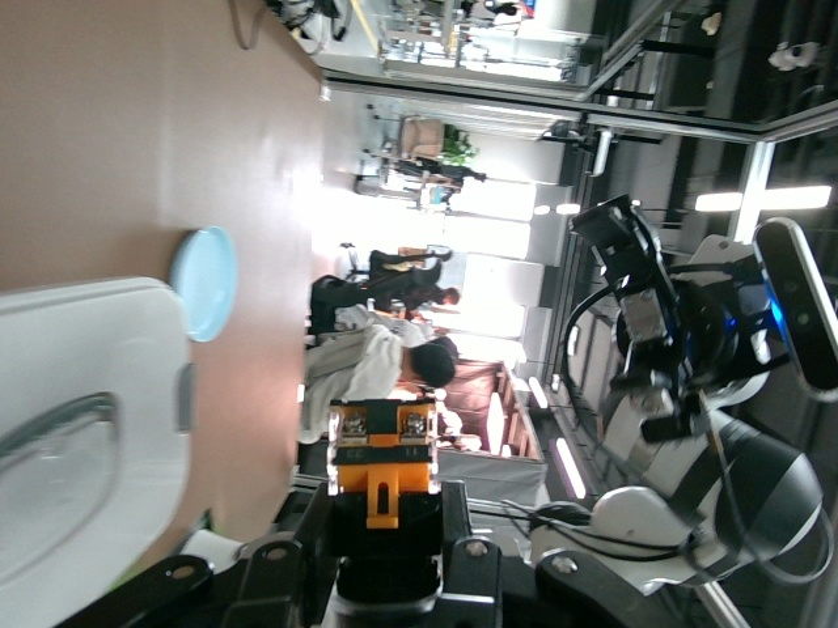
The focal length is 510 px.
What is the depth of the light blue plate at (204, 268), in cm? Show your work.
Real size ~ 16.9 cm
Opposite edges: (204, 228), (204, 340)
Apparent size = 340 - 228 = 112 px
Depth = focal length * real size / apparent size = 510 * 16.9 / 112 = 77.0 cm
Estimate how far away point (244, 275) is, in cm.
92.5
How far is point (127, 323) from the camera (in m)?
0.374
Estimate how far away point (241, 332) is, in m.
0.952
